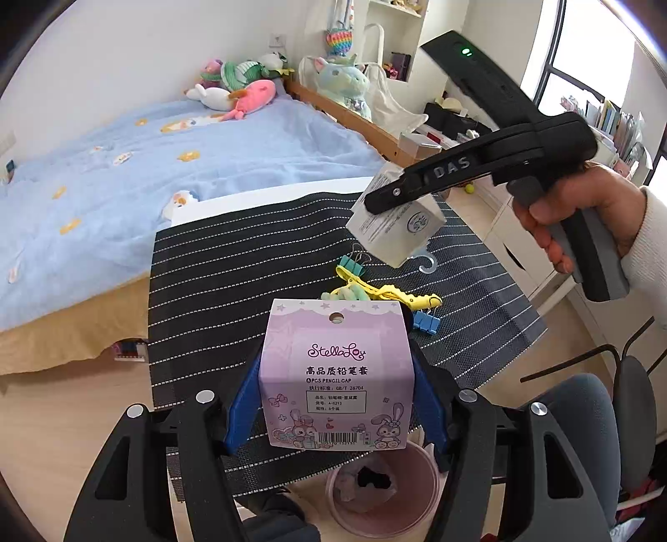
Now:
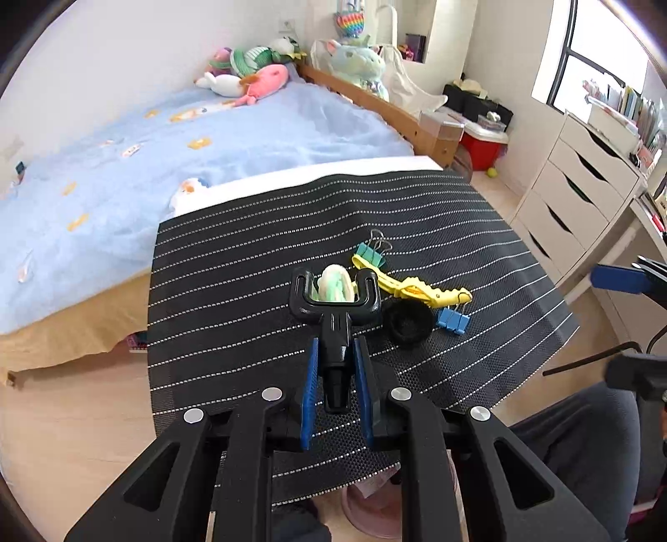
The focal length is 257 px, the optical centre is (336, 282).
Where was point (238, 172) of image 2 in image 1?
[228, 187]
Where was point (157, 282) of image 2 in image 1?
[156, 287]
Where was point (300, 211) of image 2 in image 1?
[288, 225]
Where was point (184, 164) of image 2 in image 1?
[175, 176]
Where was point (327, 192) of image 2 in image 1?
[313, 209]
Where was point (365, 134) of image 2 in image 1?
[348, 153]
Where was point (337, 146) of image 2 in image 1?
[321, 165]
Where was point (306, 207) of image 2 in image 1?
[294, 222]
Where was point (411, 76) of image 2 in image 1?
[394, 94]
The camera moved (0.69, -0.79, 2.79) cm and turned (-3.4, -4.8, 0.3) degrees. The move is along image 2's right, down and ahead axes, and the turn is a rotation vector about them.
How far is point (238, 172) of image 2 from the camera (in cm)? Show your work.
Same point in image 1: (228, 187)
Lens distortion: too large to triangulate
Estimated depth ≈ 39.8 cm
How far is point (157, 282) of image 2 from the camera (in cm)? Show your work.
Same point in image 1: (156, 287)
Lens distortion: too large to triangulate
Estimated depth ≈ 20.6 cm
